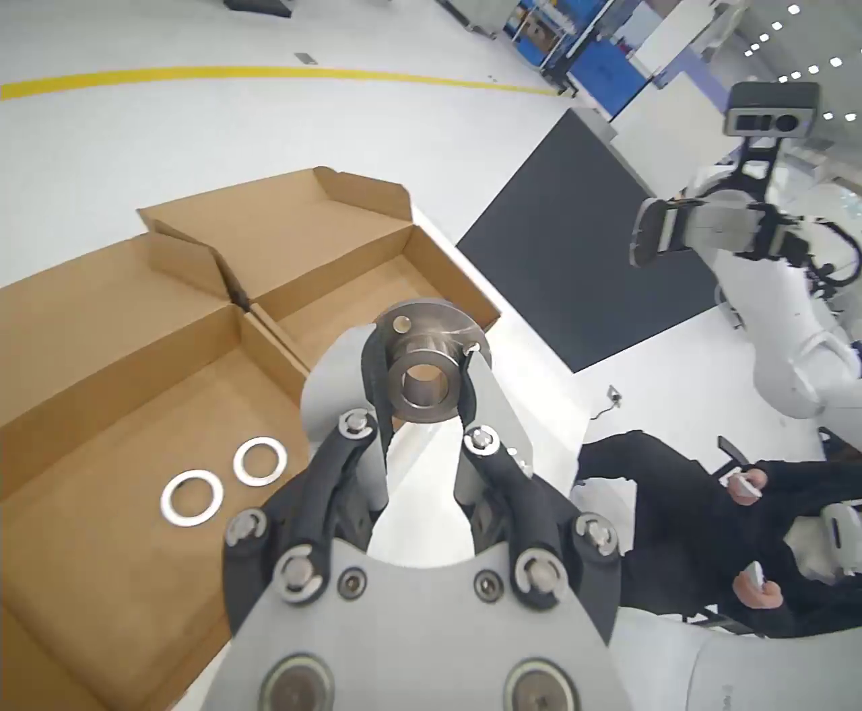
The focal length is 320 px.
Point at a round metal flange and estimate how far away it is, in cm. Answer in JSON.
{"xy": [169, 512], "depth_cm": 27.7}
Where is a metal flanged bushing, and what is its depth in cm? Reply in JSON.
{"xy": [429, 336], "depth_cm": 12.8}
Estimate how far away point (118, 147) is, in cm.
113.0
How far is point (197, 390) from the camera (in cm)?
34.1
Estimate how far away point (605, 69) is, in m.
5.14
